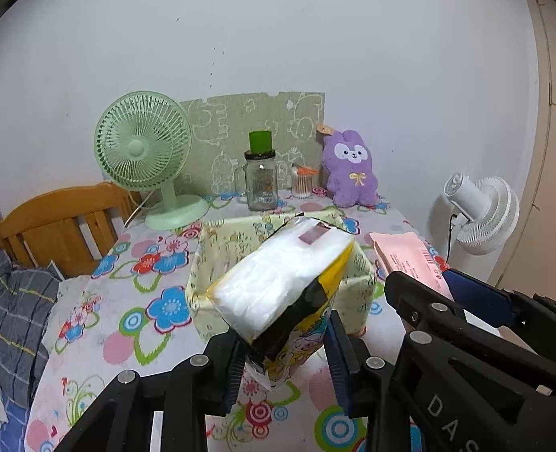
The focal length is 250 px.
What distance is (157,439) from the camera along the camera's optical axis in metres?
0.15

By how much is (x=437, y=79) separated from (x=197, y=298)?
880 millimetres

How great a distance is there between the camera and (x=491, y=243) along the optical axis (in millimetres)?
539

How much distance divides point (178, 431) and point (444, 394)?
0.206 feet

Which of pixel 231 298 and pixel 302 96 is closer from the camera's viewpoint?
pixel 231 298

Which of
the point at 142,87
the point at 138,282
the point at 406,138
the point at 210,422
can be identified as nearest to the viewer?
the point at 210,422

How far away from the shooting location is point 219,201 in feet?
2.16

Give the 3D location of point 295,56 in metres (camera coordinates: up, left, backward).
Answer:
(0.453, -0.041, -0.541)

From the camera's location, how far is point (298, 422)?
0.19 meters

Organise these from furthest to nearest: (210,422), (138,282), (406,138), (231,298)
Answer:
(406,138), (138,282), (210,422), (231,298)

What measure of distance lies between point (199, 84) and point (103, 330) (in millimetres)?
600

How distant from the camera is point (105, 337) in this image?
10.70 inches

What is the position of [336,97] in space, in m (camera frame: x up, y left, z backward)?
(0.361, -0.156, -0.605)

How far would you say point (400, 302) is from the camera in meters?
0.10

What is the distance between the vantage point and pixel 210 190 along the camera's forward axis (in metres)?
0.70

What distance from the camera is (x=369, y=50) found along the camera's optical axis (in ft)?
1.75

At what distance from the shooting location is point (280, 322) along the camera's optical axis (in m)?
0.06

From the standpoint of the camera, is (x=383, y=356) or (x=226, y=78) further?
(x=226, y=78)

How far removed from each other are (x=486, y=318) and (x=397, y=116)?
0.71 meters

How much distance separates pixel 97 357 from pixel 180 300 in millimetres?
163

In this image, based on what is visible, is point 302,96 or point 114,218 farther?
point 114,218

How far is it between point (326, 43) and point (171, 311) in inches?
28.04

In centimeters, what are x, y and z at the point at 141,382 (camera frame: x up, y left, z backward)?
(-5.0, 4.6, -6.0)
